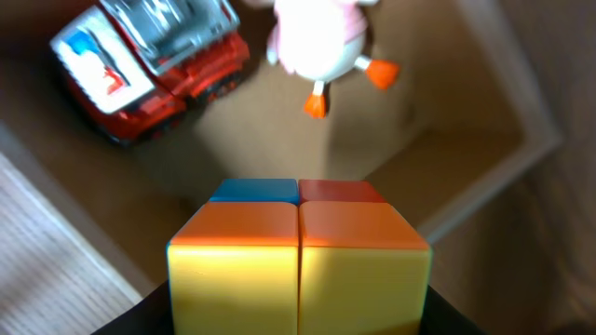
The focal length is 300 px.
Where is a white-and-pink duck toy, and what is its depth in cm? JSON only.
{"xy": [318, 38], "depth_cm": 16.9}
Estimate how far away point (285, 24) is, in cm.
16.7
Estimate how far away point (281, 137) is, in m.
0.218
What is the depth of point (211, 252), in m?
0.055
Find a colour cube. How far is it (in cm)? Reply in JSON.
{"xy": [299, 260], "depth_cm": 5.8}
